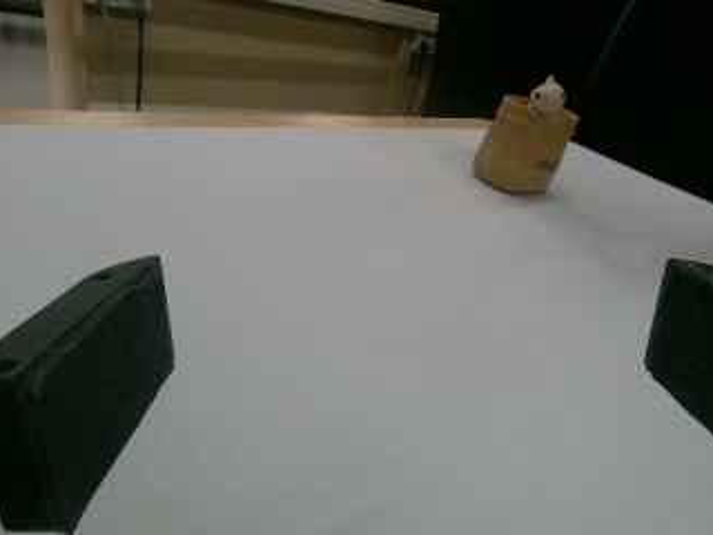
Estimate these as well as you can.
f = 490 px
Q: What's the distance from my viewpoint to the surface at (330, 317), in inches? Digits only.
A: 9
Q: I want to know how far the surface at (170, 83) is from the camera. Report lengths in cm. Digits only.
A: 155
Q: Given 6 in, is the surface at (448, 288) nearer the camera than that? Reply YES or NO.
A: NO
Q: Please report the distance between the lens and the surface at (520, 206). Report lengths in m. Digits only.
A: 0.44
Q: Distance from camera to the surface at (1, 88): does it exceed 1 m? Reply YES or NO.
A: YES
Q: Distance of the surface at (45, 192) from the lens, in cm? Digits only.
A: 27
